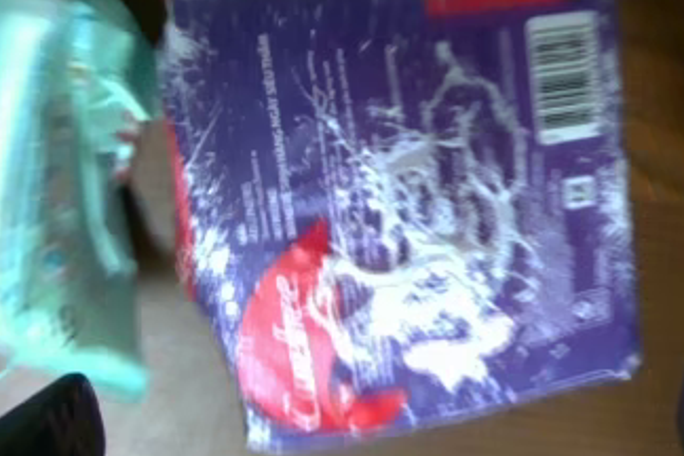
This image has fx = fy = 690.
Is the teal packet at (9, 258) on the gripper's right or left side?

left

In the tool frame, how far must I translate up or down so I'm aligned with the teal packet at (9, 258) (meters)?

0.022 meters down

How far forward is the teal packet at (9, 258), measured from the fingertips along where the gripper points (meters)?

0.078 meters

